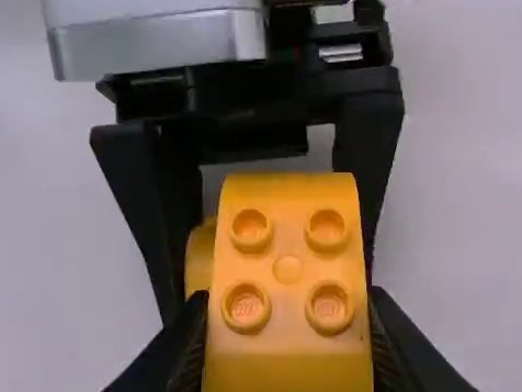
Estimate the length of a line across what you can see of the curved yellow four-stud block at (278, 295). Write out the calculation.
True span ≈ 3.1 cm
Edge pixels: (209, 299), (367, 290)
Span in pixels = √((367 − 209)² + (299 − 290)²) = 158 px
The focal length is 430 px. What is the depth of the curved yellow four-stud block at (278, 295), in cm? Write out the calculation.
Depth = focal length × true span / span in pixels = 430 × 3.1 / 158 = 8.4 cm
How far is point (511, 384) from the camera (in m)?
0.150
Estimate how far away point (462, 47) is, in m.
0.282
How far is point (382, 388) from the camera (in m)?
0.078
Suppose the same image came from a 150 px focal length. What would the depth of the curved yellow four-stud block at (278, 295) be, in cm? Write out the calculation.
Depth = focal length × true span / span in pixels = 150 × 3.1 / 158 = 2.9 cm
